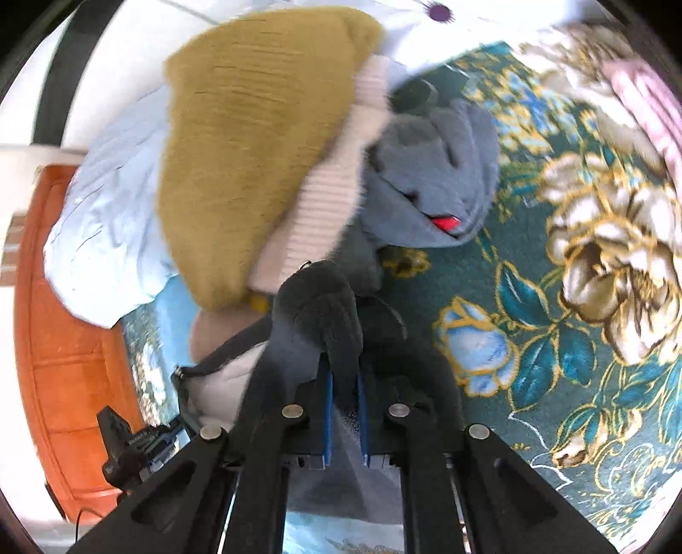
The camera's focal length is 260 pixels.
Of the bed seen at (533,298) and pixel (177,289), the camera is farther from pixel (177,289).
Measured point to point, pixel (314,426) and the bed seen at (533,298) are two hundred five millimetres apart.
Measured point to point, pixel (444,90) and pixel (298,243) are two hundred thirty-three millimetres apart.
In the real scene, pixel (470,389) and pixel (504,399) are separated by thirty-five millimetres, point to point.
In the depth comparison of pixel (314,426) and pixel (298,243), the closer one is pixel (314,426).
The vector from pixel (305,437) to pixel (177,289) has a length of five hundred ninety-seven millimetres.
The range from the camera to pixel (470,389) is two hundred two millimetres.
